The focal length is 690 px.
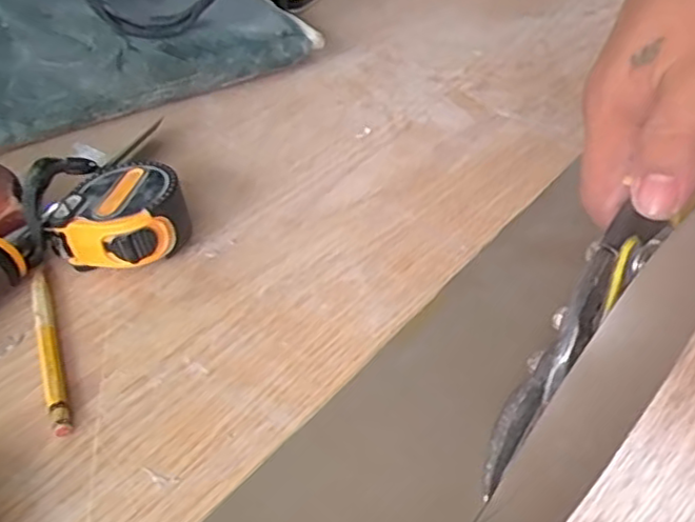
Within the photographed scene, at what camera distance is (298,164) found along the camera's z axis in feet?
1.432

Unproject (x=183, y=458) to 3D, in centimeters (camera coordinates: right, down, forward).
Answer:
(-6.6, 8.0, 27.8)

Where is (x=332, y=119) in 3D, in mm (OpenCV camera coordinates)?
(-11, -98, 479)

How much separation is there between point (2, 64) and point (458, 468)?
14.08 inches

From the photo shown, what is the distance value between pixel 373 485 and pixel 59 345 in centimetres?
16.3

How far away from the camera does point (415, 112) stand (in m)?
0.483

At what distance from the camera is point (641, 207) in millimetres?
271

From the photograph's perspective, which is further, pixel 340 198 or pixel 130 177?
pixel 340 198

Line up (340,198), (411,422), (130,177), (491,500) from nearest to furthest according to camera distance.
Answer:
(491,500)
(411,422)
(130,177)
(340,198)

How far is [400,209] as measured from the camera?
0.399 metres

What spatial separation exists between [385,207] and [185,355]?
147 millimetres

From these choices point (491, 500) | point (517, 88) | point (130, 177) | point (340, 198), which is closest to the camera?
point (491, 500)

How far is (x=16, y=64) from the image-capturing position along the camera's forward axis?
0.423m

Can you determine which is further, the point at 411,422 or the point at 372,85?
the point at 372,85

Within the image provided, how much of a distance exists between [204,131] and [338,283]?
0.600ft

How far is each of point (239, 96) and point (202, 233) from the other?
0.164m

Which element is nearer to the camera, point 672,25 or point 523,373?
point 672,25

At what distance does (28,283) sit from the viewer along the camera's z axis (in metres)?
0.355

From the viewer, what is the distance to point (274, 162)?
0.439 metres

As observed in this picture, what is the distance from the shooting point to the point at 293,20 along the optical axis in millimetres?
524

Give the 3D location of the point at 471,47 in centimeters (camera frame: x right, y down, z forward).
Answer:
(10.0, -17.2, 55.5)

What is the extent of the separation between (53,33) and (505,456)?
353mm

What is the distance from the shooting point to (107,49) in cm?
43.3
